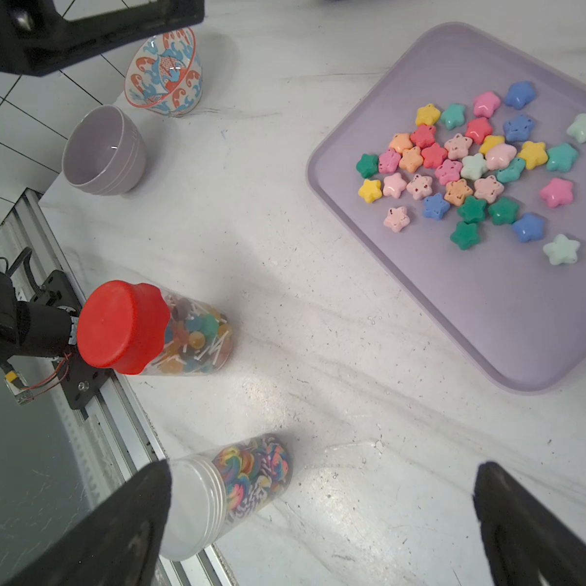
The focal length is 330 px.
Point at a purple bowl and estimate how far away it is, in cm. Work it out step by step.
Location: (98, 149)
Endpoints: (71, 134), (143, 171)
Apparent size = √((143 − 71)² + (171 − 134)²) = 81 px
Physical size ≈ 11.2 cm
Depth = focal length × physical size ÷ apparent size = 330 × 11.2 ÷ 81 = 45.6 cm
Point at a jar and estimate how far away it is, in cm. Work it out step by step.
Location: (147, 330)
Endpoints: (151, 374), (159, 288)
Apparent size = √((159 − 151)² + (374 − 288)²) = 86 px
Physical size ≈ 6.9 cm
Depth = focal length × physical size ÷ apparent size = 330 × 6.9 ÷ 86 = 26.5 cm
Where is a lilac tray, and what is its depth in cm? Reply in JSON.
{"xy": [528, 314], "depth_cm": 26.9}
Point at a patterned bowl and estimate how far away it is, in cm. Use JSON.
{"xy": [163, 76], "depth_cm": 47.4}
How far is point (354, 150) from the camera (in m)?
0.36
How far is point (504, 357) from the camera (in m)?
0.27
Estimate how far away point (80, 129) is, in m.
0.46
